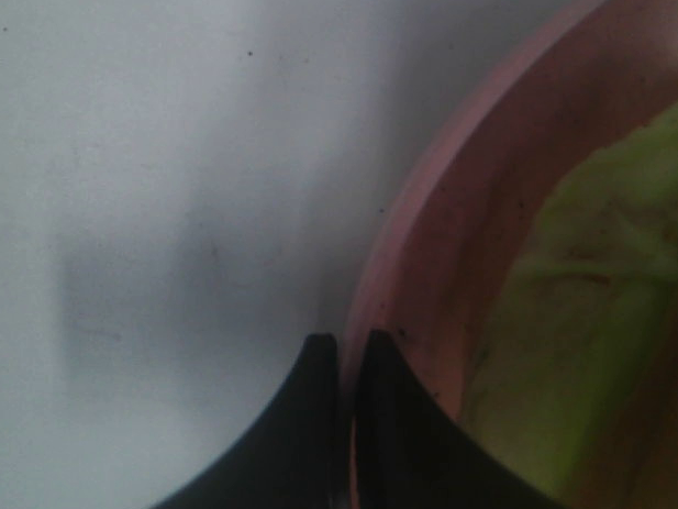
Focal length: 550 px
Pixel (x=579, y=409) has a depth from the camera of 12.8 centimetres.
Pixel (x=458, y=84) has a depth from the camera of 12.2 centimetres.
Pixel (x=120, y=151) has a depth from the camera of 11.7 centimetres.
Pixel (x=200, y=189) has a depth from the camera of 12.2 centimetres.
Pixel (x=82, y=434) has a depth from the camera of 13.6 centimetres.
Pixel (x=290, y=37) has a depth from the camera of 11.5 centimetres.
